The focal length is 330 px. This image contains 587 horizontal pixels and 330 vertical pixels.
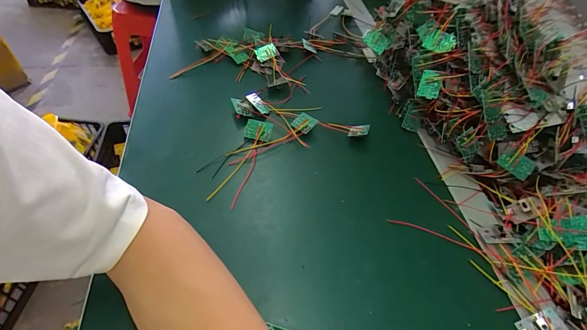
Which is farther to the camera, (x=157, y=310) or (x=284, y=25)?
(x=284, y=25)

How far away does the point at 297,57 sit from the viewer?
1.962 ft

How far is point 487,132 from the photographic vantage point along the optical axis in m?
0.386

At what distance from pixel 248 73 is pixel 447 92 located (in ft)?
0.992

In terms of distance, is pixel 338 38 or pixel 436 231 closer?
pixel 436 231

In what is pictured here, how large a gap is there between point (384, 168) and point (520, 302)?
19.0 cm

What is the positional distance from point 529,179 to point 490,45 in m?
0.176

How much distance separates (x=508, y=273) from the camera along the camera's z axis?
32.5cm

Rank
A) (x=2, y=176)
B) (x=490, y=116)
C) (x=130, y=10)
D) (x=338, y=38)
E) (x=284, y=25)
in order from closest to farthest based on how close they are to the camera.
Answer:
(x=2, y=176), (x=490, y=116), (x=338, y=38), (x=284, y=25), (x=130, y=10)

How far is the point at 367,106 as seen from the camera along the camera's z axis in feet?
1.701

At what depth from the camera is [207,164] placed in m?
0.406

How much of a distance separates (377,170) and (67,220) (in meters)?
0.317

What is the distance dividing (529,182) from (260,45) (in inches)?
17.54

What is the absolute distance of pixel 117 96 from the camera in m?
1.828

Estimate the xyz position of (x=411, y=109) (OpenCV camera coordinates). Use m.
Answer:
(0.167, -0.078, 0.462)

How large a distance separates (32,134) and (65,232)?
0.228 ft

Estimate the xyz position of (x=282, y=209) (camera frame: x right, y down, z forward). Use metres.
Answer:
(-0.013, 0.051, 0.373)

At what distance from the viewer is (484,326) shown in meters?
0.302

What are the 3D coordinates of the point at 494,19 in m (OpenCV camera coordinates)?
(0.269, -0.195, 0.435)

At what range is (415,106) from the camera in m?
0.460

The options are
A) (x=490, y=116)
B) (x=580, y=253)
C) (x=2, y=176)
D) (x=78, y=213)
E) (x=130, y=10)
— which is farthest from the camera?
(x=130, y=10)

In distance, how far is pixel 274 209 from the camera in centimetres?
37.1

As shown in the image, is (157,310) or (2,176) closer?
(2,176)
